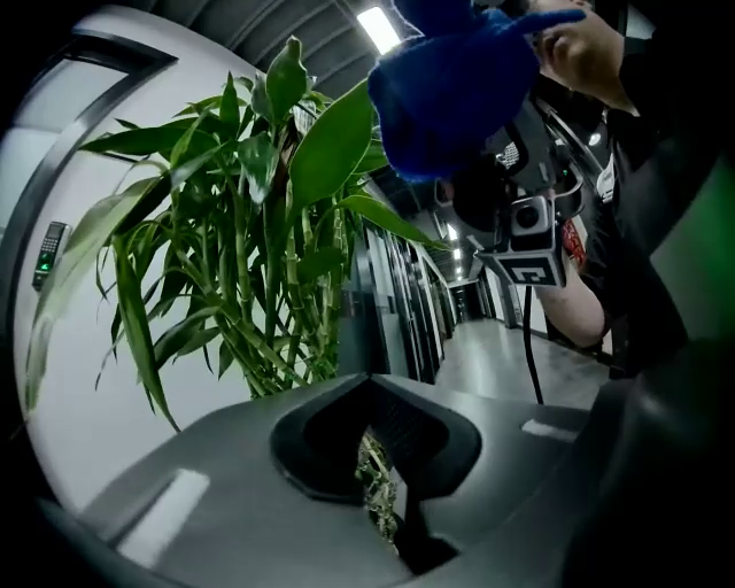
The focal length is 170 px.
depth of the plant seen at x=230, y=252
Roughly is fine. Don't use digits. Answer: twenty-four centimetres
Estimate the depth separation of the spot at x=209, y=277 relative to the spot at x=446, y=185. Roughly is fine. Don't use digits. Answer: eleven centimetres
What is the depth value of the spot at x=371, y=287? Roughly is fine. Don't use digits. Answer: one hundred forty-seven centimetres
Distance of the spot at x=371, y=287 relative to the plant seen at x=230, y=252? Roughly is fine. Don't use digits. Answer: one hundred twenty-six centimetres
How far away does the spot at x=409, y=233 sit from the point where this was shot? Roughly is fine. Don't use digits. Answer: twenty-nine centimetres
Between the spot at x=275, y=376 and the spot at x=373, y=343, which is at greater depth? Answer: the spot at x=373, y=343
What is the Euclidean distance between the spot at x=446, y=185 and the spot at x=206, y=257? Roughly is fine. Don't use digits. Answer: thirty-five centimetres
